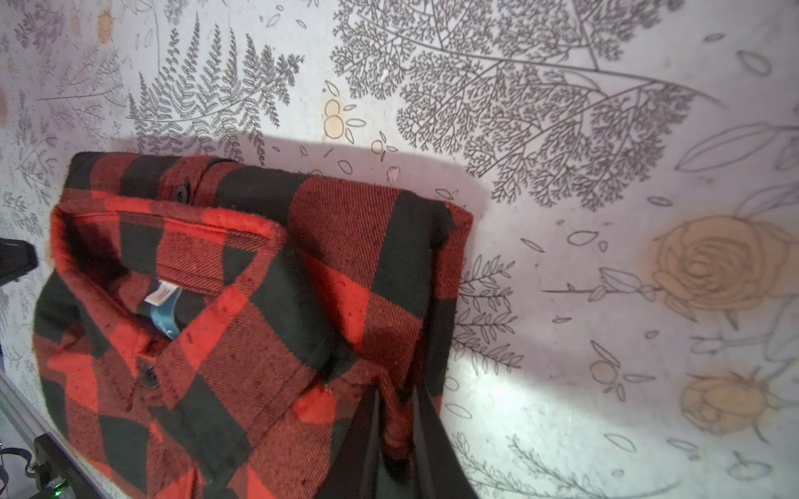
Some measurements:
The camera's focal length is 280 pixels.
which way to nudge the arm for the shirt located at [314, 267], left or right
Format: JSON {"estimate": "left"}
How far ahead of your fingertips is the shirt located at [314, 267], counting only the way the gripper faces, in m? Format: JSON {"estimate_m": 0.026}
